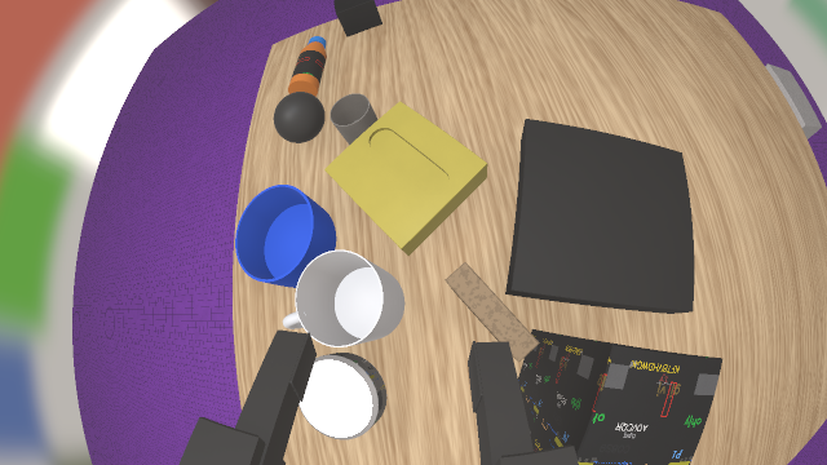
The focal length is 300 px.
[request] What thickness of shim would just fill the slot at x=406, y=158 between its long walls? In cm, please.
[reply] 2.9 centimeters.
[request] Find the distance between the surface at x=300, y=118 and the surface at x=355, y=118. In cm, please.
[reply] 7.3 centimeters.
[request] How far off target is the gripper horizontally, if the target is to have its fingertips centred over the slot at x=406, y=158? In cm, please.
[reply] 16.8 centimeters.
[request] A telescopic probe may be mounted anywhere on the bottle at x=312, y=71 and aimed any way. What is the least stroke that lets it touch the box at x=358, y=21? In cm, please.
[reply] 3.6 centimeters.
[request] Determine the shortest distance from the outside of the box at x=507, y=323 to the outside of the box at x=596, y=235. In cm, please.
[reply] 1.7 centimeters.
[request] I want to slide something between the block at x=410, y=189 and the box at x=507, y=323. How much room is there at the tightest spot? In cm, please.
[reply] 5.8 centimeters.
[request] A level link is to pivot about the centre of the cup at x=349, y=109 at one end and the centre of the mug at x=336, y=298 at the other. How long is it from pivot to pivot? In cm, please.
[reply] 20.5 centimeters.
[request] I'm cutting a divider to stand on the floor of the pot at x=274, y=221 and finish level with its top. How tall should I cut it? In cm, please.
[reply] 4.9 centimeters.
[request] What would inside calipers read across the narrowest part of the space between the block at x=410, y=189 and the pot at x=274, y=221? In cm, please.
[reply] 3.1 centimeters.
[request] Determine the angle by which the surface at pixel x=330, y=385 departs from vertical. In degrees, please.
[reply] 90°.
